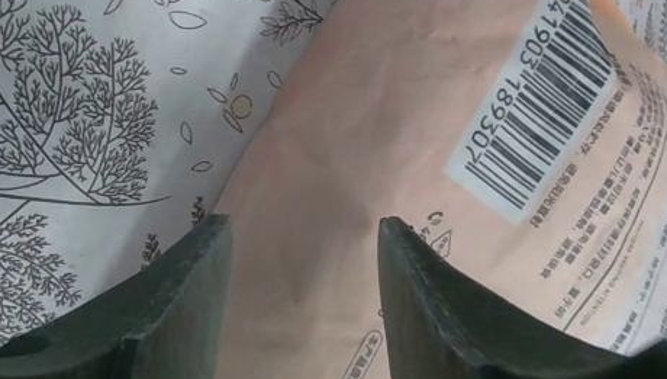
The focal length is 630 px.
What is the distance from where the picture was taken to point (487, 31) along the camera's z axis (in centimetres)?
16.4

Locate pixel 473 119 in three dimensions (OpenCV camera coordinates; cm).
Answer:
(3.7, -1.8, 16.5)

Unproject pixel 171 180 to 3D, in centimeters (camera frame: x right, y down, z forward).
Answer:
(-4.7, -0.3, 17.9)

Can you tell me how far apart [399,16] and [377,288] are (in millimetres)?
70

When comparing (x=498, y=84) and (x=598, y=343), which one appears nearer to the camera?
(x=498, y=84)

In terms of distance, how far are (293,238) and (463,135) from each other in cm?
5.2

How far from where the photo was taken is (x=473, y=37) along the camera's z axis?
163 millimetres

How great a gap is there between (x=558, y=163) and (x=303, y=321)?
8.4cm

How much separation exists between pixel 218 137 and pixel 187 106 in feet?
0.048

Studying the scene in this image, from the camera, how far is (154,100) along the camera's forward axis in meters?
0.167

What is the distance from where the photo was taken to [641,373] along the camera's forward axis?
39 mm

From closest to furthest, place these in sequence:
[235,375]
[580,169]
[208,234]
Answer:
1. [208,234]
2. [235,375]
3. [580,169]

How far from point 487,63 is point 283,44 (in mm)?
63

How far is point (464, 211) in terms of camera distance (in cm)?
16.8

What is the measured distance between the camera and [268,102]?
0.193 m

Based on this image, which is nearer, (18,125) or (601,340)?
(18,125)

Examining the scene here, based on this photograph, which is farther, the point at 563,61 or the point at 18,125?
the point at 563,61

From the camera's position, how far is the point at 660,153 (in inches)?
7.68

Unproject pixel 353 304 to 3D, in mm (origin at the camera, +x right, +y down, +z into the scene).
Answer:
(5, 28, 159)

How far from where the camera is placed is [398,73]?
160mm

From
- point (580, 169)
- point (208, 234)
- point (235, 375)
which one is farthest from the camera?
point (580, 169)

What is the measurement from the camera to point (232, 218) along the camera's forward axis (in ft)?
0.527

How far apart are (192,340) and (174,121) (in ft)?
0.285
